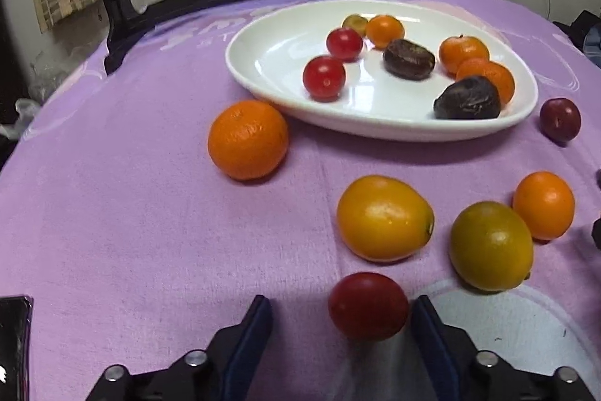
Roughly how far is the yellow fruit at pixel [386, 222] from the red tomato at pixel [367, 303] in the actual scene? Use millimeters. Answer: Approximately 32 millimeters.
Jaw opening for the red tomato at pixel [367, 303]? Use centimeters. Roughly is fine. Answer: Approximately 3 centimeters.
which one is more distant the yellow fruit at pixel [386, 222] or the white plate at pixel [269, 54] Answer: The white plate.
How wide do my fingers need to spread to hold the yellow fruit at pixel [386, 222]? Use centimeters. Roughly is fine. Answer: Approximately 4 centimeters.
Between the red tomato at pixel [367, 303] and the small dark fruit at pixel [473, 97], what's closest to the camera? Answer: The red tomato.
